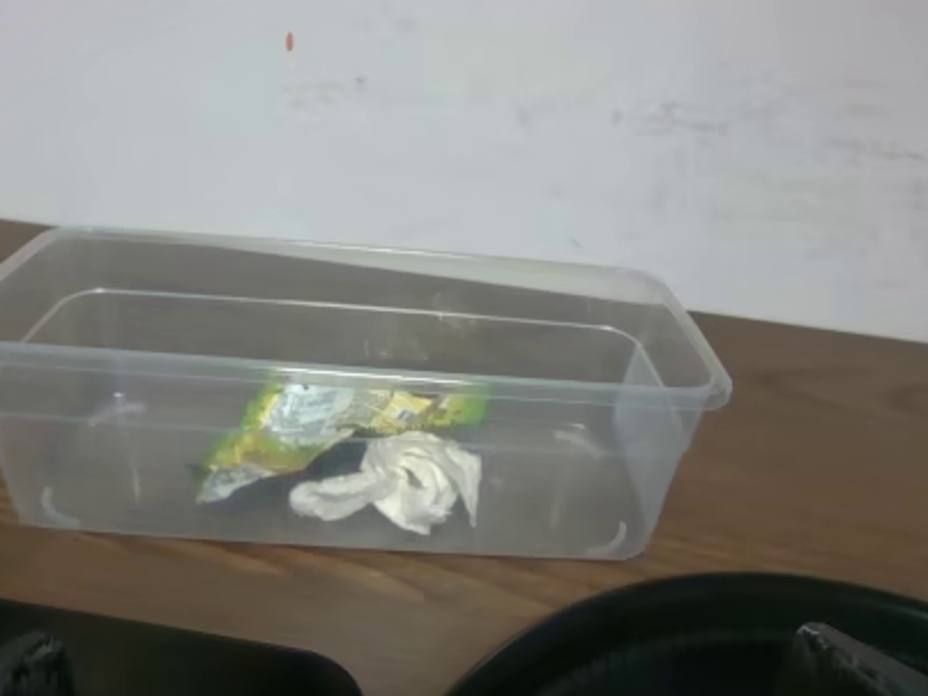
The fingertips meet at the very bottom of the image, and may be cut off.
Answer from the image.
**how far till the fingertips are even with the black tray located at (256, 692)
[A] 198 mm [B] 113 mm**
[B] 113 mm

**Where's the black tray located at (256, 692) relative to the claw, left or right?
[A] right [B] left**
[B] left

